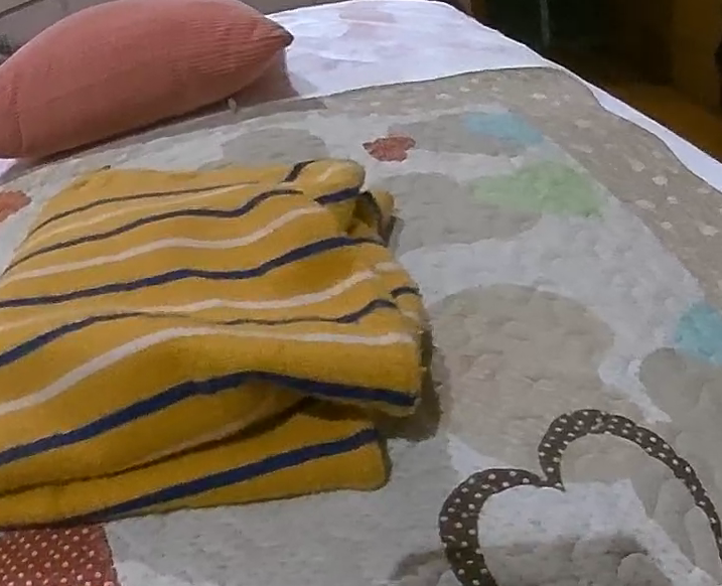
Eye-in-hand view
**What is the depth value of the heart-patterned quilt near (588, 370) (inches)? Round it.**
The heart-patterned quilt near (588, 370) sits about 10 in away.

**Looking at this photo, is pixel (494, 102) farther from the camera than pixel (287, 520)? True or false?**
true

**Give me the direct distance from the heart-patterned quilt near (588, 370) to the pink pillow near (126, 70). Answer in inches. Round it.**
Straight line: 23 in.

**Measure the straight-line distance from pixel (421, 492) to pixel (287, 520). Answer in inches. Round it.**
Close to 2 in.

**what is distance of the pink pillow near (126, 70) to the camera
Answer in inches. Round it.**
The depth is 24 in.

